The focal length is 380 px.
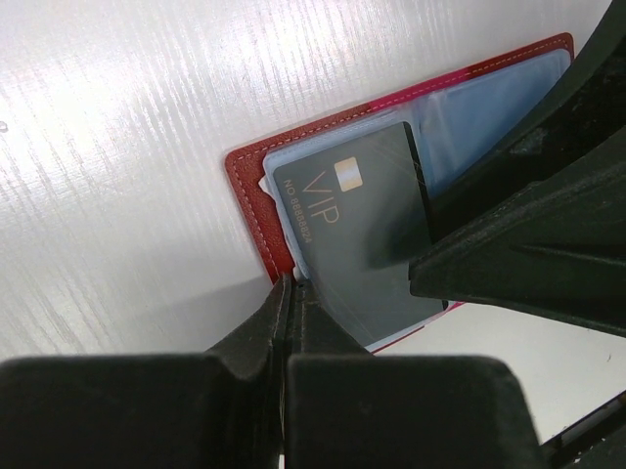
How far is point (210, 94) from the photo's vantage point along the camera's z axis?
0.13m

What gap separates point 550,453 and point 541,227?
0.22 meters

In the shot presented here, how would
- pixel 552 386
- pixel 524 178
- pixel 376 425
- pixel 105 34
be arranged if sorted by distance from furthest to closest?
pixel 552 386
pixel 524 178
pixel 105 34
pixel 376 425

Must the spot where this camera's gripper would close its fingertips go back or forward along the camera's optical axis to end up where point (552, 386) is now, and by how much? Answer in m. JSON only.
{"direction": "forward", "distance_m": 0.078}

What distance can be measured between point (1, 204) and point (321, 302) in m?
0.11

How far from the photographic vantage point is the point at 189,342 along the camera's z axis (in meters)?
0.14

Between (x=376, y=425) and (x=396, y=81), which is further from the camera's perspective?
(x=396, y=81)

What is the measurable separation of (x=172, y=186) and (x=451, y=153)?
10.7cm

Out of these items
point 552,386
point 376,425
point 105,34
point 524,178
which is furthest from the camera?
point 552,386

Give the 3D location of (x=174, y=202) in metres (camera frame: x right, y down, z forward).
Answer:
(-0.048, -0.012, 0.130)

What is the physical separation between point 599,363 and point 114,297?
0.28 m

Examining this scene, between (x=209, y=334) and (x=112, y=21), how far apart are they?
108mm

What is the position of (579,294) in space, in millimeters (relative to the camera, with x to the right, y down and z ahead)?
(84, 18, 121)

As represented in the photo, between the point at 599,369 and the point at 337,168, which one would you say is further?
the point at 599,369

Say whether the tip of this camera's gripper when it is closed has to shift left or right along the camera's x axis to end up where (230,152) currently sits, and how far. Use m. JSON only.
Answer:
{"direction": "left", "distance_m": 0.023}

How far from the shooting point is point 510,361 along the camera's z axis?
0.683ft

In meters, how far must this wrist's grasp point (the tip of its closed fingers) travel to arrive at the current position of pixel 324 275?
0.01

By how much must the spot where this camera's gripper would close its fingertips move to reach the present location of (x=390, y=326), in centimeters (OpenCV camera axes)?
(3.9, 1.9, 1.5)

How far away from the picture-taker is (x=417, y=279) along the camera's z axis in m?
0.13

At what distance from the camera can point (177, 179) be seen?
0.13 meters

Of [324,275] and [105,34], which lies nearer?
[105,34]

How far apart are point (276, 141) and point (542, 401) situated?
0.22 metres

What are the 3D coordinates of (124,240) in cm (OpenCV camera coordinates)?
(-6.4, 0.1, 12.8)

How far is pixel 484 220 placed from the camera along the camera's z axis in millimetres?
119

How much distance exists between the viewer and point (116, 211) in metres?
0.12

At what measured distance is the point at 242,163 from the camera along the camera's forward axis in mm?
134

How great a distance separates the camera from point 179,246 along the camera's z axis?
0.14m
